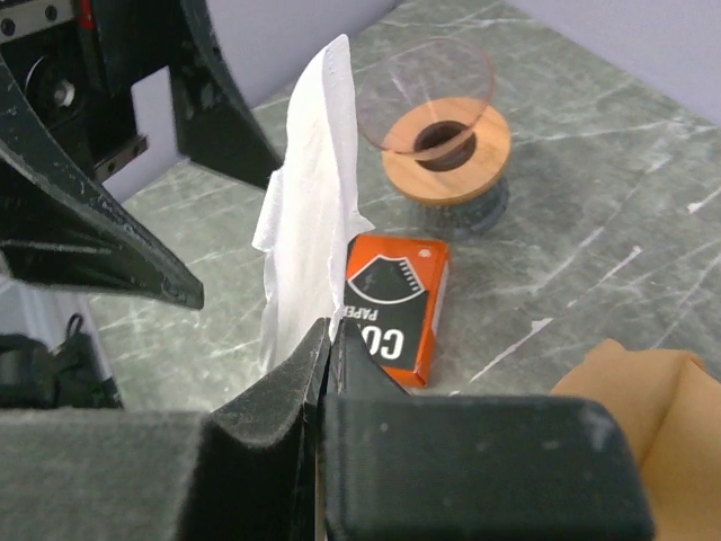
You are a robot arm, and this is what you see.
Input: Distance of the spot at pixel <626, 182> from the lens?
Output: The distance between the lens and the spot at pixel <626, 182> is 20.2 inches.
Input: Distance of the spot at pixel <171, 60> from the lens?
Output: The distance between the lens and the spot at pixel <171, 60> is 9.7 inches.
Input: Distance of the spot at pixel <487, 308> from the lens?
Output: The distance between the lens and the spot at pixel <487, 308> is 19.5 inches.
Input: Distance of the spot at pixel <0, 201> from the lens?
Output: The distance between the lens and the spot at pixel <0, 201> is 7.1 inches.
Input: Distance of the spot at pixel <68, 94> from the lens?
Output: The distance between the lens and the spot at pixel <68, 94> is 8.3 inches.
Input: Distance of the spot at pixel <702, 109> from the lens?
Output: The distance between the lens and the spot at pixel <702, 109> is 20.5 inches.
